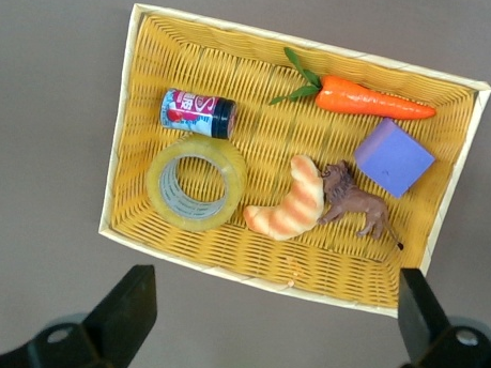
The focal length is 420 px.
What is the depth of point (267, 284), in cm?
48.5
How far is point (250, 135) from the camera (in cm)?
51.8
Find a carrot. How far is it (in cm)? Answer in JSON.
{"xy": [338, 95], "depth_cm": 47.1}
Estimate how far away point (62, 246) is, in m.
0.564
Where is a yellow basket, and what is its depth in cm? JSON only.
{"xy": [185, 50], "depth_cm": 50.0}
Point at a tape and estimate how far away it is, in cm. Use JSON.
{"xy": [190, 215], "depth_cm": 50.4}
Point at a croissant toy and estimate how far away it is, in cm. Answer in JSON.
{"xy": [286, 220], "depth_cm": 50.0}
